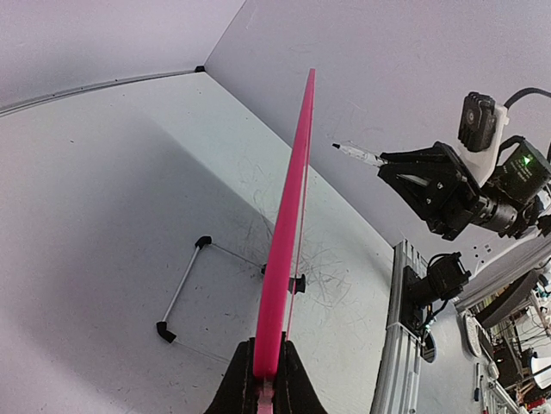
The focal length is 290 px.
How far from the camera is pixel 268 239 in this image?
0.474 meters

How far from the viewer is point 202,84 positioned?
682 millimetres

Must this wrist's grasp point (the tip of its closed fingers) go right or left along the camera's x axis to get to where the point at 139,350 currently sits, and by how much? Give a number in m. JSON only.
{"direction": "left", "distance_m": 0.131}

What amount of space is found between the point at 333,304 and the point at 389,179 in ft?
0.888

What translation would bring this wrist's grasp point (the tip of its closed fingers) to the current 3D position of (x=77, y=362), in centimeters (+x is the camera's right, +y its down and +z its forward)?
(-18.0, 9.9, 11.2)

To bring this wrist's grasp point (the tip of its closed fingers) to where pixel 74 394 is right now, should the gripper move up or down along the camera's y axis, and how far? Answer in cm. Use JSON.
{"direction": "down", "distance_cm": 12.3}

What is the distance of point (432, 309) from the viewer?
590 mm

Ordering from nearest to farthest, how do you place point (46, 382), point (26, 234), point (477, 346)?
point (46, 382), point (26, 234), point (477, 346)

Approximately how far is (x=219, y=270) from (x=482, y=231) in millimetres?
688

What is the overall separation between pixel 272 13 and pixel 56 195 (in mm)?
645

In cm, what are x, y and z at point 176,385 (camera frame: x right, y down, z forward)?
(-9.4, 18.9, 25.1)

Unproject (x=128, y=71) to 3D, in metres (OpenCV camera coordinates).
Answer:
(-0.300, -0.280, 0.541)

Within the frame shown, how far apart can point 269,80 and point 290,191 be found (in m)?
0.696

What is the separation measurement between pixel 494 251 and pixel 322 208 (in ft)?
1.282

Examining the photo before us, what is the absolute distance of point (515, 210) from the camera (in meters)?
0.263

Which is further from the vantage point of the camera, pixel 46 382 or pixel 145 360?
pixel 145 360

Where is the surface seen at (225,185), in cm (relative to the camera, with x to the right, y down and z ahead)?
(-7.3, -2.8, 49.6)

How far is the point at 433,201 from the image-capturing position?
0.269 meters

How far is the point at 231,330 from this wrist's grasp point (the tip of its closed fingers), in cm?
26.4

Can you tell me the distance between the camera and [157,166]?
43.1 centimetres

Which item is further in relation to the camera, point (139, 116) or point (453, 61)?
point (453, 61)

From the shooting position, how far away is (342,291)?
49.9 cm

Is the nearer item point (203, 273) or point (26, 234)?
point (26, 234)

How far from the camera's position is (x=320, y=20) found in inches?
23.95

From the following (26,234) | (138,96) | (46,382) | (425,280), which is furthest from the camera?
(425,280)

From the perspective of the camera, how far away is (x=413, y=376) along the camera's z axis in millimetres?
437

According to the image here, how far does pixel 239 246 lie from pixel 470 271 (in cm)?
47.0
